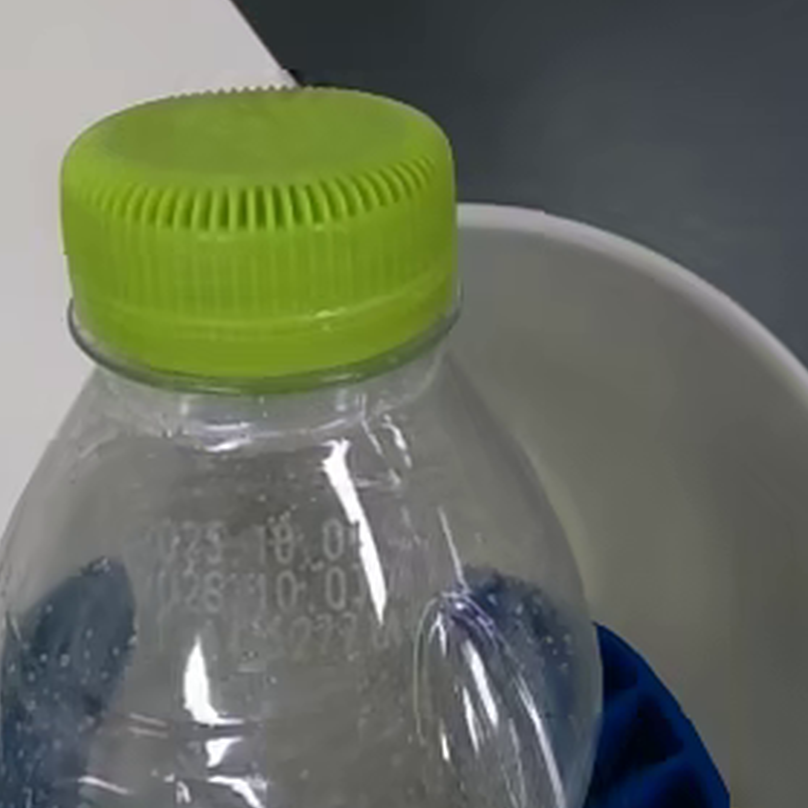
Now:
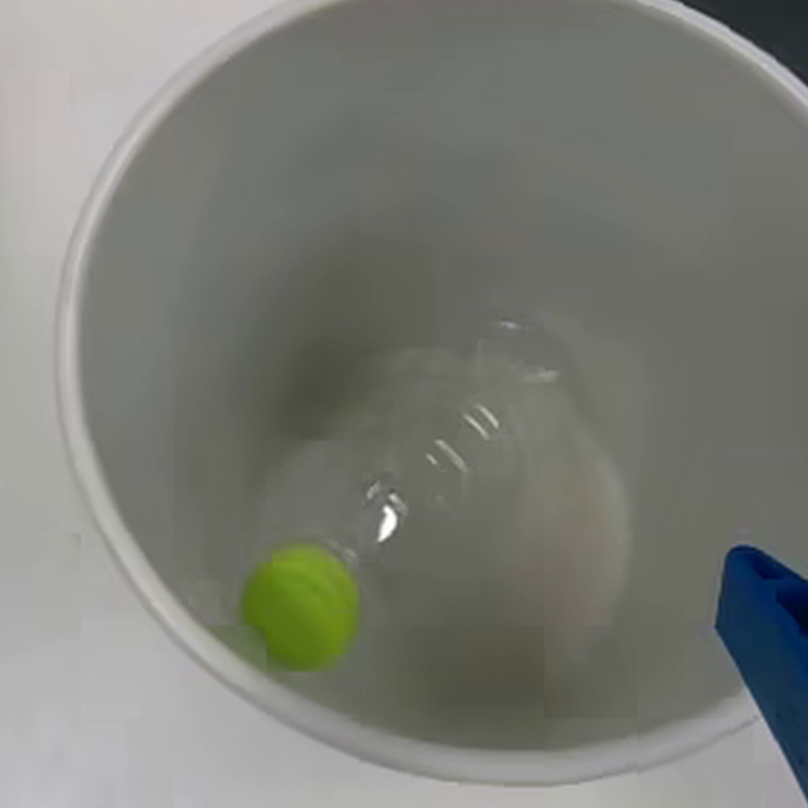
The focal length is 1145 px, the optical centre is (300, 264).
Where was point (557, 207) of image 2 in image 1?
[469, 335]
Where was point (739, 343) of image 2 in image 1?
[685, 476]
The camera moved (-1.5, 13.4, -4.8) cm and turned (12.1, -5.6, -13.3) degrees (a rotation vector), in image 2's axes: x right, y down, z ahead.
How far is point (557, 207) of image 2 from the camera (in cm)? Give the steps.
Match in image 1: (469, 335)
Lens distortion: small
Without the rotation = (469, 335) rotated by (-12.1, 5.6, 13.3) degrees = (543, 640)
Disparity in y = 640 - 207 = 433 px
Pixels from centre = 640 - 264 = 376 px
Depth = (focal length * move down - pixels from centre * move ahead) / disparity = (1145 * 13.4 - 376 * (-4.8)) / 433 = (15343 - (-1804.8)) / 433 = 17147.8 / 433 = 39.6 cm
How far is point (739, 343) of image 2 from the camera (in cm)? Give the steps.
Match in image 1: (685, 476)
Lens distortion: small
Without the rotation = (685, 476) rotated by (-12.1, 5.6, 13.3) degrees = (751, 862)
Disparity in y = 862 - 343 = 519 px
Pixels from centre = 862 - 264 = 598 px
Depth = (focal length * move down - pixels from centre * move ahead) / disparity = (1145 * 13.4 - 598 * (-4.8)) / 519 = (15343 - (-2870.4)) / 519 = 18213.4 / 519 = 35.1 cm
